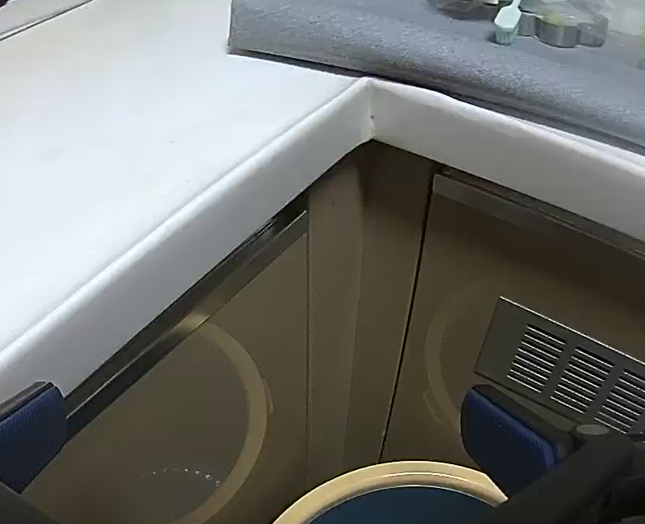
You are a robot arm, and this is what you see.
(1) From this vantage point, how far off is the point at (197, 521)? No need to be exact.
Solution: 39 cm
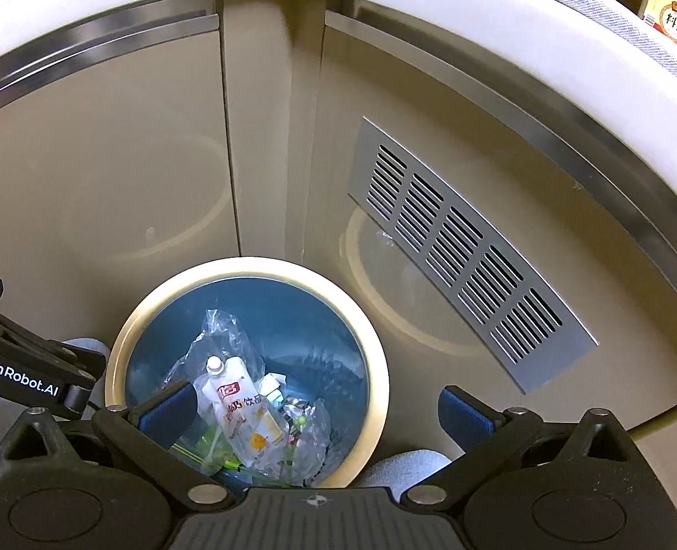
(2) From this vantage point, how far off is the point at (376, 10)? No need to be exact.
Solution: 20 cm
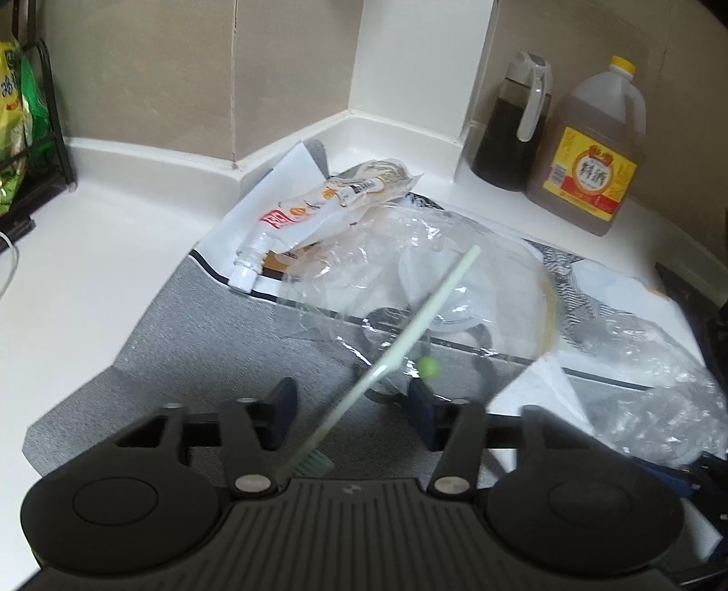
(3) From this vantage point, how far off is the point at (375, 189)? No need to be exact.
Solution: 25 cm
